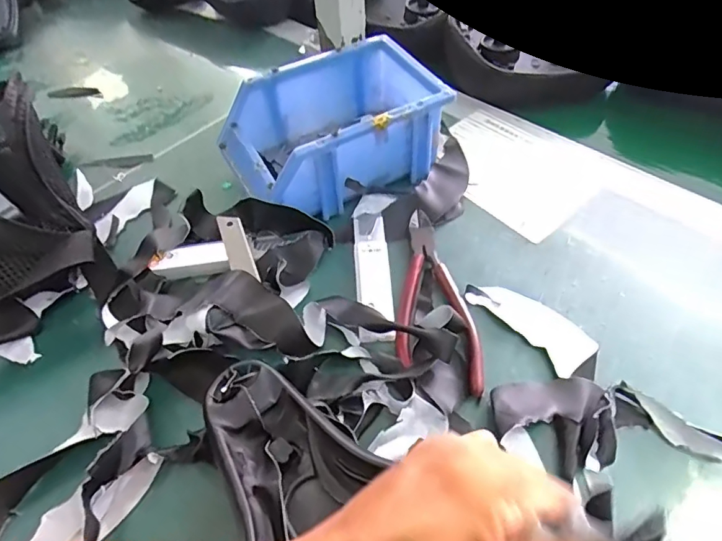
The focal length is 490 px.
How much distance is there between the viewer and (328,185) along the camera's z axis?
1.293 feet

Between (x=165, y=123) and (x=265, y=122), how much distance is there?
148 millimetres

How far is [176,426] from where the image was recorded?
12.45 inches

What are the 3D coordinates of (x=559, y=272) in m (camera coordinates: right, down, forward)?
(0.152, 0.001, 0.376)

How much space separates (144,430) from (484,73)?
1.442ft

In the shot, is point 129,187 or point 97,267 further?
point 129,187

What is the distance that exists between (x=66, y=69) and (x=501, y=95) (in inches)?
26.69

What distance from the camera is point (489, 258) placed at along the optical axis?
38.7cm

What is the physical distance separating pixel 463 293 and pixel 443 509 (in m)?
0.221

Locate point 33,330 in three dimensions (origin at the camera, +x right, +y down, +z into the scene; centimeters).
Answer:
(-24.3, 4.5, 36.4)

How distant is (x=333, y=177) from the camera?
1.280ft

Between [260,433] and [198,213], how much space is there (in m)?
0.210

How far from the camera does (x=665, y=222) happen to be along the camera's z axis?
0.405 metres

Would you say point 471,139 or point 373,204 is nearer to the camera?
point 373,204

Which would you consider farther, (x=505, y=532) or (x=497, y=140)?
(x=497, y=140)

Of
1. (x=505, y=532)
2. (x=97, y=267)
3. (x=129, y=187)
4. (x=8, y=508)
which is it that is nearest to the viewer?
(x=505, y=532)

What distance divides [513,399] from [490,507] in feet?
0.517

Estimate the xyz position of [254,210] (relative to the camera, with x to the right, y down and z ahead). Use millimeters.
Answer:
(-86, -48, 396)

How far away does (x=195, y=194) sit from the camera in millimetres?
417

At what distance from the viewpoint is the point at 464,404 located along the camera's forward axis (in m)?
0.314

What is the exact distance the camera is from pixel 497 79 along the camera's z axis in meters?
0.495

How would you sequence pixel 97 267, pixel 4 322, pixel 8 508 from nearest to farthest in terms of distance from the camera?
pixel 8 508 → pixel 4 322 → pixel 97 267

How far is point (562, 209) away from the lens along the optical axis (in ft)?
1.368
